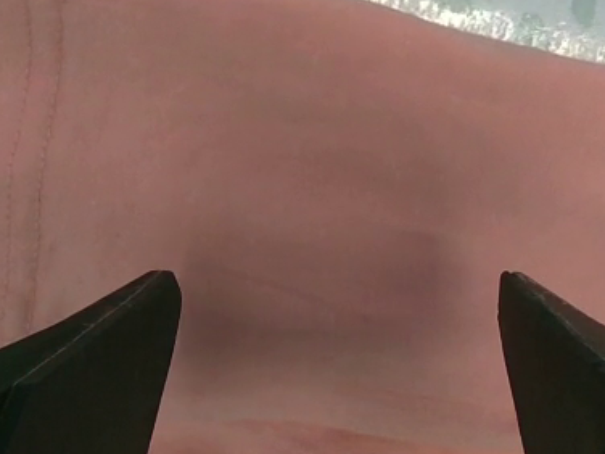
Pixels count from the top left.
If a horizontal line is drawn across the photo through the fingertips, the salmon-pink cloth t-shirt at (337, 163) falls above it.
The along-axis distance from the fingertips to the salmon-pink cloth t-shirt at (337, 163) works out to 3.7 centimeters.
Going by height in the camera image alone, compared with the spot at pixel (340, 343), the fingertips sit higher.
